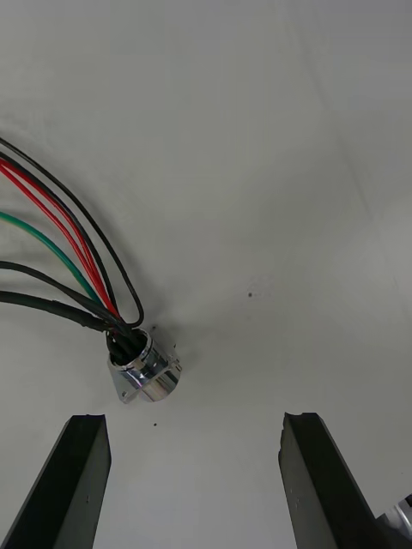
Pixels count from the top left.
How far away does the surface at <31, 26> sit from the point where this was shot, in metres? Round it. 0.15 m.
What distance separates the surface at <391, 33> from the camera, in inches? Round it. 7 in.
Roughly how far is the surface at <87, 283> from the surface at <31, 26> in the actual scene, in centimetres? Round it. 12 cm.
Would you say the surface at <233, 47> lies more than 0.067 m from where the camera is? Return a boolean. True
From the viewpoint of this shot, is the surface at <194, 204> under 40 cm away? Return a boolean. True
